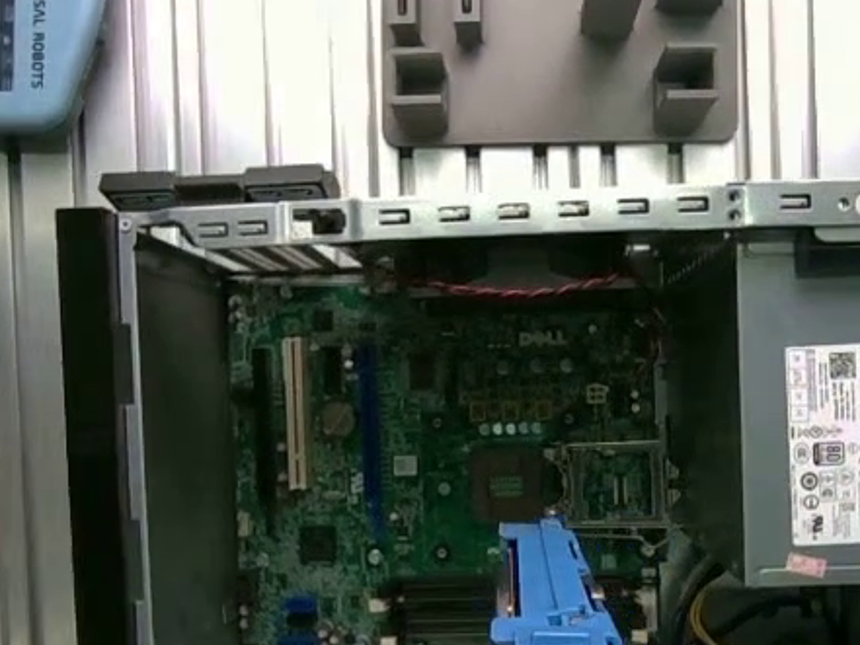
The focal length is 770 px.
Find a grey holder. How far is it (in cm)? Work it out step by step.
Location: (531, 36)
Opposite edges: (387, 37), (738, 37)
Apparent size = 738 - 387 = 351 px
Real size: about 20.4 cm
Distance = focal length * real size / apparent size = 770 * 20.4 / 351 = 44.8 cm
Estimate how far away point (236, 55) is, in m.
0.457
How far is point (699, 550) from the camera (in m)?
0.451
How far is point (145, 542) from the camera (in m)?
0.298
